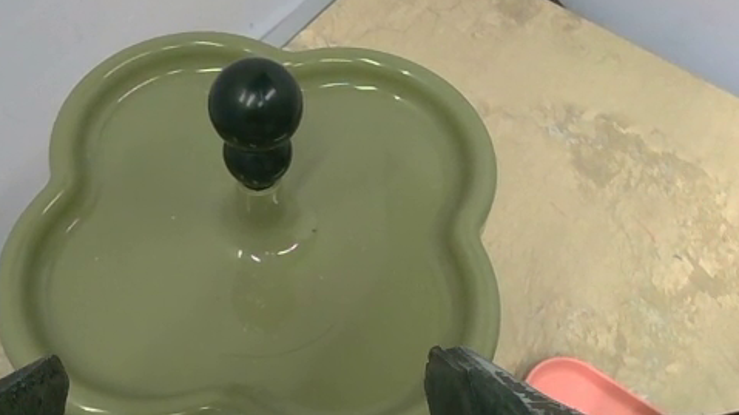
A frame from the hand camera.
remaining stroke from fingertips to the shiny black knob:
8.4 cm
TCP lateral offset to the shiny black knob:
0.3 cm left
